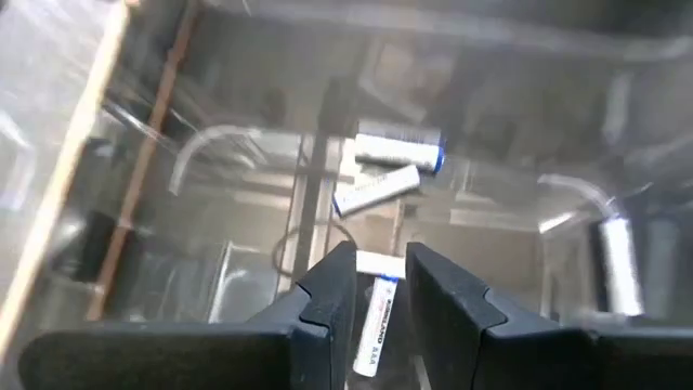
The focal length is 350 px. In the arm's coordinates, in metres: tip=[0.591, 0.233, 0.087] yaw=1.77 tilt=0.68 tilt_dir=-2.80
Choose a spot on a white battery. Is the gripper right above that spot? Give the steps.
White battery: pixel (371, 319)
Spot straight below the gripper: (386, 279)
Gap right in the image ≈ -0.008 m
Gap up in the image ≈ -0.018 m
Image right, in the arm's axes = (cos(yaw), sin(yaw)) = (cos(1.77), sin(1.77)) = (-0.198, 0.980)
Image up, in the arm's axes = (-sin(yaw), cos(yaw)) = (-0.980, -0.198)
Move = gap right * image right + gap up * image up = -0.008 * (-0.198, 0.980) + (-0.018) * (-0.980, -0.198) = (0.019, -0.004) m
Target = tip + move = (0.591, 0.233) + (0.019, -0.004) = (0.610, 0.229) m
Distance to move = sqrt(0.019^2 + (-0.004)^2) = 0.019 m
Lined up (within 0.02 m)? 0.019 < 0.02, so yes
